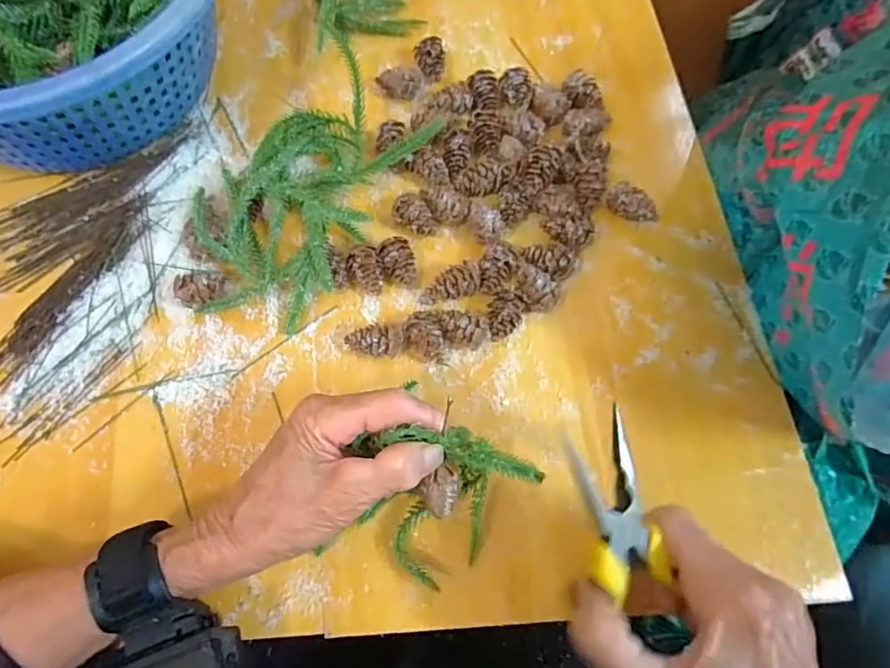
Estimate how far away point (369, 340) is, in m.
0.327
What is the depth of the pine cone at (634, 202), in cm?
36.8
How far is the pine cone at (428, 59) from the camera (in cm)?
41.4
